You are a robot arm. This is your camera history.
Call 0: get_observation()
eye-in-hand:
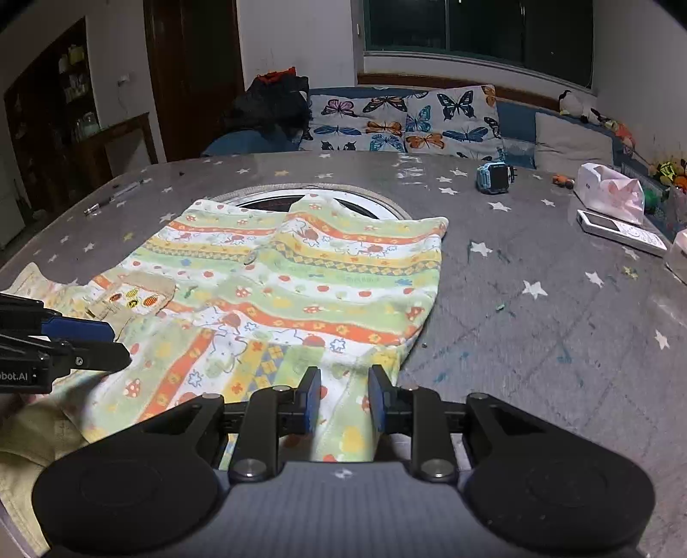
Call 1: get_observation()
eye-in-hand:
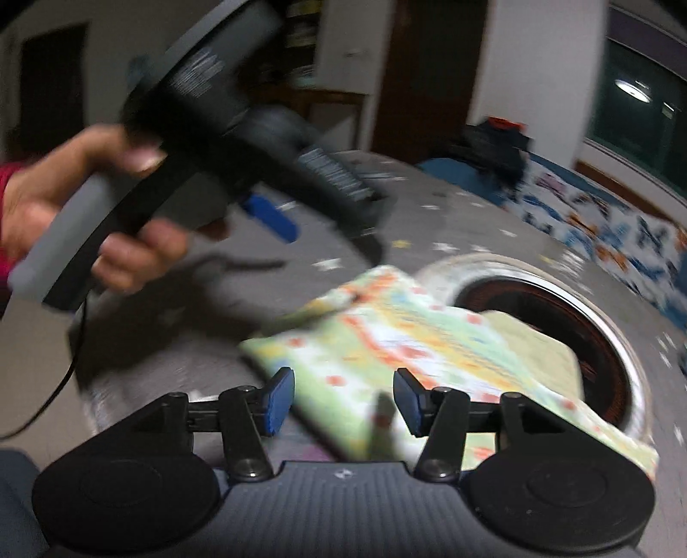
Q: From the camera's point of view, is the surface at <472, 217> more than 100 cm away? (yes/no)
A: No.
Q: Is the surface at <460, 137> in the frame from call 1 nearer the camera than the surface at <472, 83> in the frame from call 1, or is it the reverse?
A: The surface at <460, 137> in the frame from call 1.
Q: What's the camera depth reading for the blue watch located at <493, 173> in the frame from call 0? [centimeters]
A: 37.3 cm.
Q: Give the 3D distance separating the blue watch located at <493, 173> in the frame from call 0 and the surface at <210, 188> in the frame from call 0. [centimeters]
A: 41.4 cm.
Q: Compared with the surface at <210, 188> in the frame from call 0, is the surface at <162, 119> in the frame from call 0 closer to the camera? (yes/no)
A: No.
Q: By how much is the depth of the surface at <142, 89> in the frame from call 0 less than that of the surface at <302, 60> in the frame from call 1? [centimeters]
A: 85.7 cm.
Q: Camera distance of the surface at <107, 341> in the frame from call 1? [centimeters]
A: 19.6 cm.
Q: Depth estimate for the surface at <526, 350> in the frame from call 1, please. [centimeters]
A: 24.7 cm.
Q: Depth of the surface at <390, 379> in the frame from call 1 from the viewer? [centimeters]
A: 19.2 cm.
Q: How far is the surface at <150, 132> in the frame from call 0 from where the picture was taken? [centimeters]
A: 210.7 cm.
